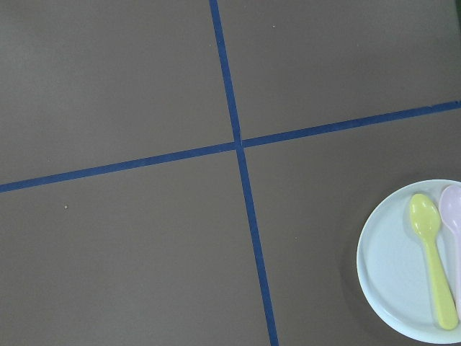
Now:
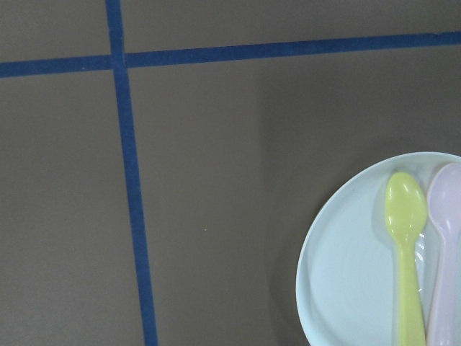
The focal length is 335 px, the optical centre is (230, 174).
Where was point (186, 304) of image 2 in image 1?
[287, 286]
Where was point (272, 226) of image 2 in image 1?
[337, 234]
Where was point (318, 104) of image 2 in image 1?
[357, 156]
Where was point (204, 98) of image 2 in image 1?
[288, 159]
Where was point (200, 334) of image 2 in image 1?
[298, 306]
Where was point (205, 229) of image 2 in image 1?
[295, 238]
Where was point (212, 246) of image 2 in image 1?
[300, 248]
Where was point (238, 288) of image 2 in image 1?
[319, 275]
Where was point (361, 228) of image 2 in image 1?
[396, 231]
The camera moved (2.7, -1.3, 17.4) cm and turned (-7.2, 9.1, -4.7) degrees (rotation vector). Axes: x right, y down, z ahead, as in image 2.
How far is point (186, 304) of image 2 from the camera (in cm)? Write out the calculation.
Match in image 1: (287, 286)
Lens distortion: small
With the camera's turn undone = (287, 286) rotated by (7.2, -9.1, 4.7) degrees = (225, 242)
Shift in y = 242 - 304 = -62 px
Pixels from centre = 242 - 174 = 68 px
Depth = (focal length × move down - pixels from centre × move ahead) / shift = (335 × (-1.3) - 68 × 17.4) / (-62) = (-435.5 - 1183.2) / (-62) = -1618.7 / (-62) = 26.1 cm
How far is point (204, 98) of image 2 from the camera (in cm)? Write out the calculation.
Match in image 1: (288, 159)
Lens distortion: small
With the camera's turn undone = (288, 159) rotated by (7.2, -9.1, 4.7) degrees = (237, 120)
Shift in x = 237 - 204 = 33 px
Pixels from centre = 237 - 230 = 7 px
Depth = (focal length × move right - pixels from centre × move ahead) / shift = (335 × 2.7 - 7 × 17.4) / 33 = (904.5 - 121.8) / 33 = 782.7 / 33 = 23.7 cm
